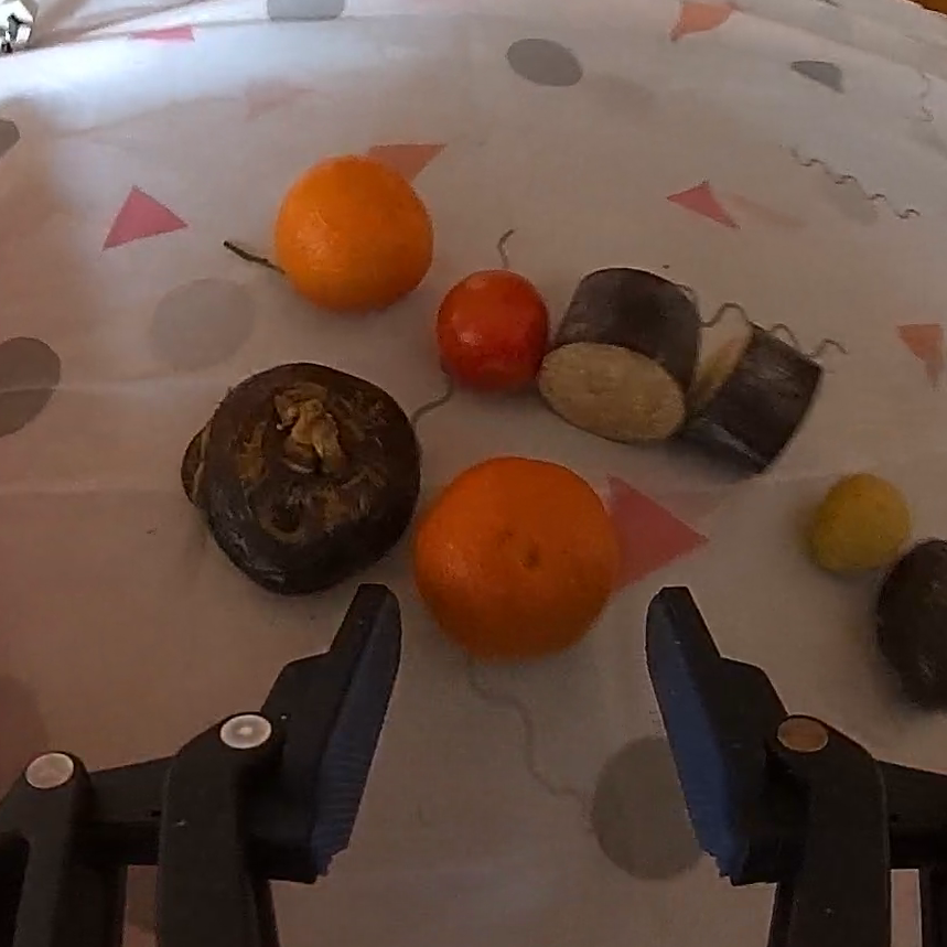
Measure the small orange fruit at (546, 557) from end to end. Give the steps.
True span ≈ 3.8 cm
Opposite edges: (413, 557), (619, 557)
Span in pixels = 619 − 413 = 206 px
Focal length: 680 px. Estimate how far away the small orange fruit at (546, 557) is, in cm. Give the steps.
Distance = focal length × true span / span in pixels = 680 × 3.8 / 206 = 12.5 cm
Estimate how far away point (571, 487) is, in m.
0.125
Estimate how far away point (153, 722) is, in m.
0.113
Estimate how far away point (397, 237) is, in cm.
15.5
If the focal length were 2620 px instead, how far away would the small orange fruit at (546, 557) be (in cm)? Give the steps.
Distance = focal length × true span / span in pixels = 2620 × 3.8 / 206 = 48.3 cm
